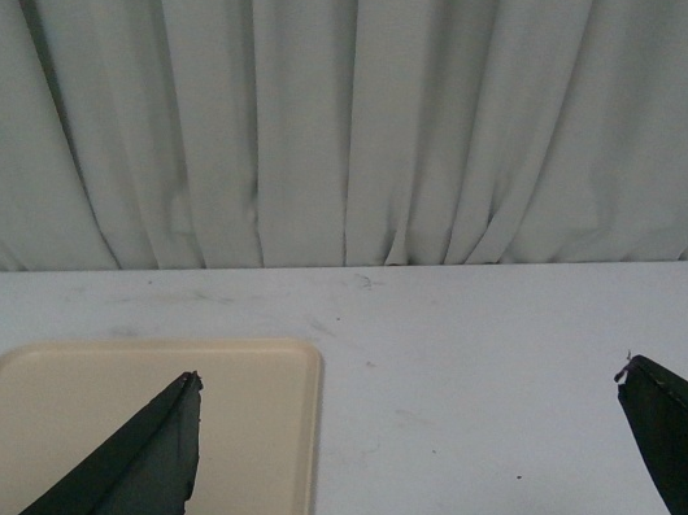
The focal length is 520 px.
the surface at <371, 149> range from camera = 52.1 centimeters
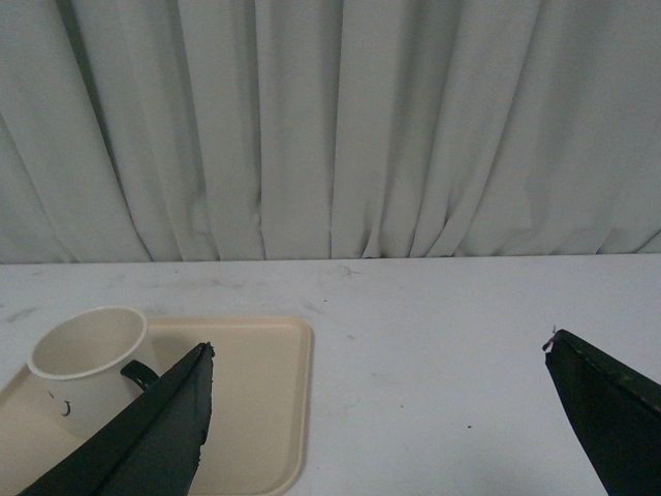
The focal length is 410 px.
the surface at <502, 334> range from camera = 48.6 centimeters
